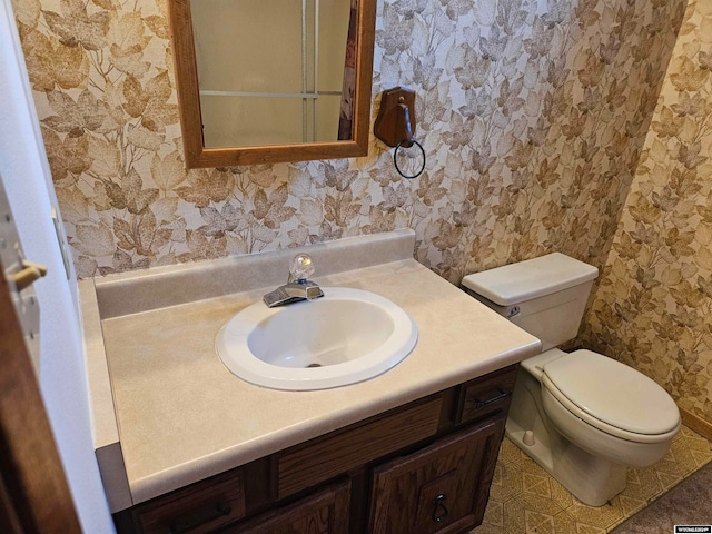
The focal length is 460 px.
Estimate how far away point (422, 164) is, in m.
1.296
